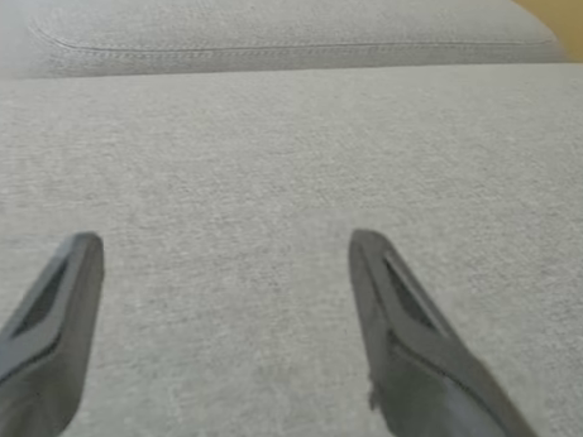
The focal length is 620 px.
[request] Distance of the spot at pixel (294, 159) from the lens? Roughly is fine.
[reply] Depth: 10 in.
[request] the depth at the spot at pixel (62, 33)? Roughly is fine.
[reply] Around 19 in.
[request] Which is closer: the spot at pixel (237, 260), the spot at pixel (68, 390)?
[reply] The spot at pixel (68, 390).
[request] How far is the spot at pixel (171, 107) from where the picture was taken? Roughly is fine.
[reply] That's 11 in.
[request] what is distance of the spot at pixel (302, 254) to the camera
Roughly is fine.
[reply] That's 8 in.
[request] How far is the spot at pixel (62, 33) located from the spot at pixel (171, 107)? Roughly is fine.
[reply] approx 10 in
